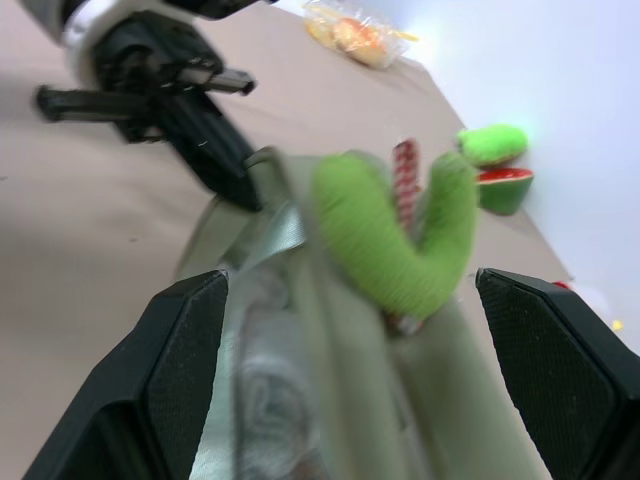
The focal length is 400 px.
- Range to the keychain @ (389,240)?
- 5.1 inches
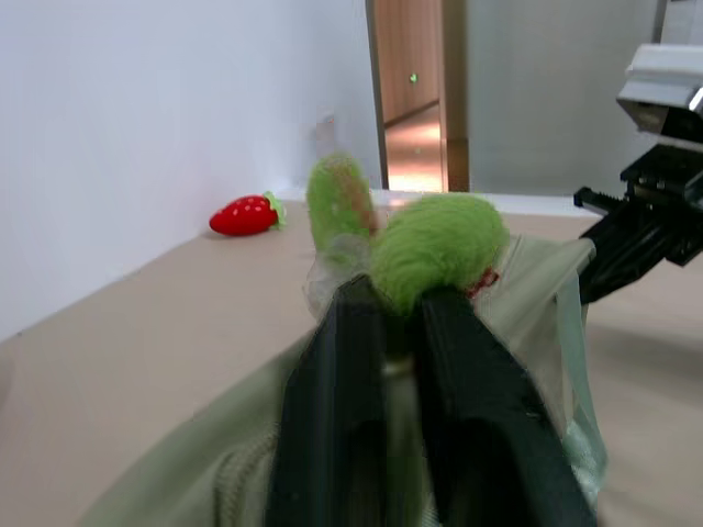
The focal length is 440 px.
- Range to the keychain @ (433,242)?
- 3.3 inches
